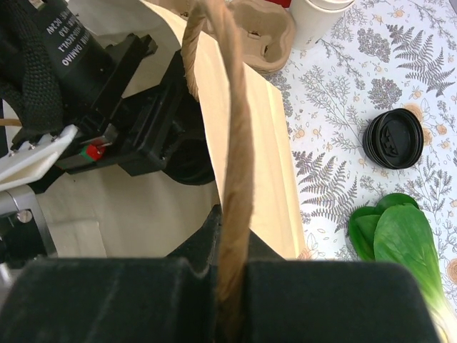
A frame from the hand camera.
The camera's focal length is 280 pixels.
The black lid seen at (394, 136) has a width of 10 centimeters.
